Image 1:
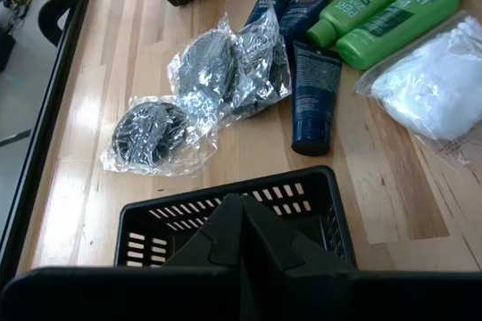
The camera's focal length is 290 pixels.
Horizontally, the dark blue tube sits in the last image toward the right.
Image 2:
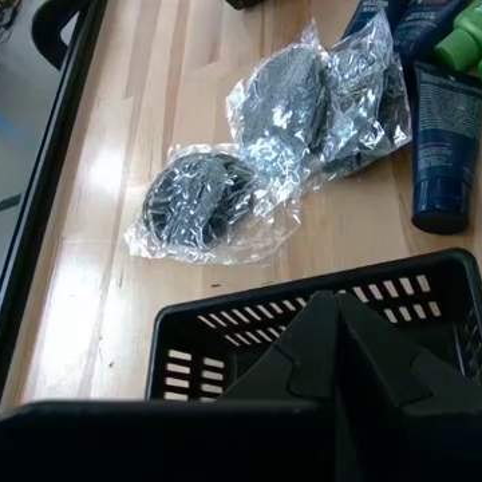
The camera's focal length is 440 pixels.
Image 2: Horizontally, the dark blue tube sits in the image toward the right.
